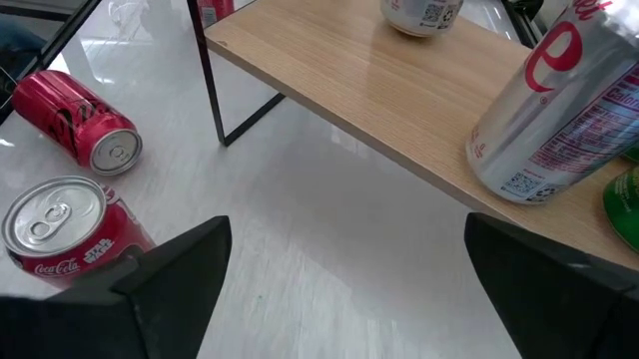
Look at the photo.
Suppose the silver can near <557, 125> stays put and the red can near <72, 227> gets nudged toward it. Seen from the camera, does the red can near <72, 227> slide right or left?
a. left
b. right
b.
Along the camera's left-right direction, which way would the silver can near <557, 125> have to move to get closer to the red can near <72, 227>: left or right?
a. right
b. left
b.
